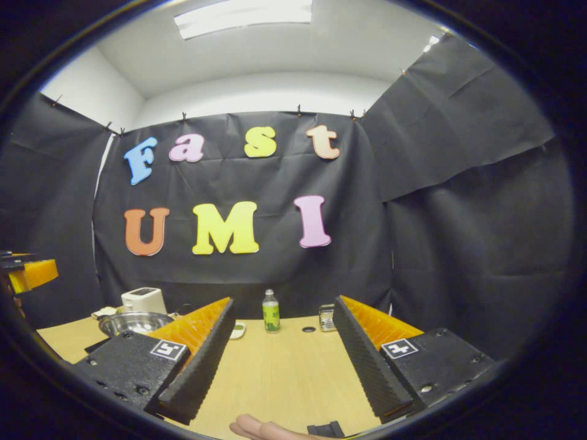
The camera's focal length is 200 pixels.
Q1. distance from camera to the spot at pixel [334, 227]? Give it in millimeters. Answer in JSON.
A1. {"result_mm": 1036}

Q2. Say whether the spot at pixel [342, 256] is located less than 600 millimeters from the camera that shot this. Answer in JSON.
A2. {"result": false}

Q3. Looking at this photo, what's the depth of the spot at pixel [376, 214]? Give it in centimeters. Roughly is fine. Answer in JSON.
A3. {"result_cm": 105}

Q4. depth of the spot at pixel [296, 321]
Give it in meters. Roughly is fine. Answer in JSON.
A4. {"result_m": 0.75}

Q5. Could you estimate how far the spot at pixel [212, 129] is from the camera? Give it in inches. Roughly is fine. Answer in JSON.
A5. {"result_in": 43}

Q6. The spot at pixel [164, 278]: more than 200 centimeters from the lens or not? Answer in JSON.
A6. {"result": false}

